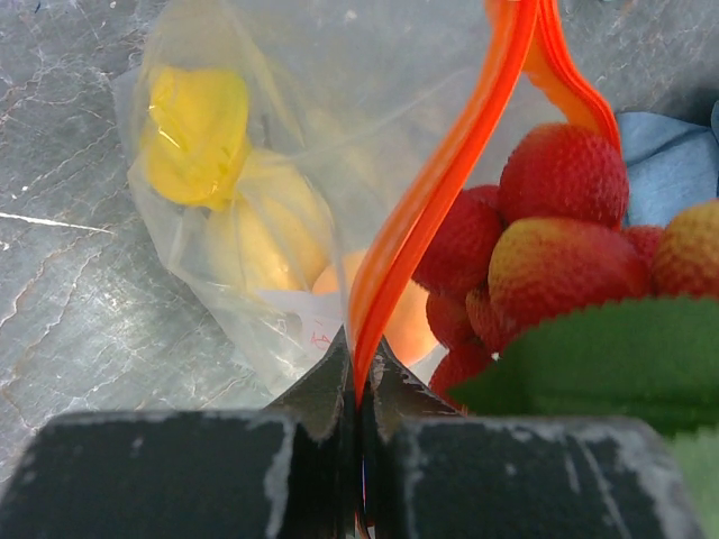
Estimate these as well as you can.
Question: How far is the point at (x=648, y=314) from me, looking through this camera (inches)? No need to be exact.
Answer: 3

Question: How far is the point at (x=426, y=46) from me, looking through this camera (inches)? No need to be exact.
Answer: 13

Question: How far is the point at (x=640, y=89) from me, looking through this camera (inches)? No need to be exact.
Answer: 17

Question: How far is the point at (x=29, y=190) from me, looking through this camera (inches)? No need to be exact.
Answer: 10

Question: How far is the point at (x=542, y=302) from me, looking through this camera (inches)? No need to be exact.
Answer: 4

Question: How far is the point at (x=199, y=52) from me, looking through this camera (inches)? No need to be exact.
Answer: 10

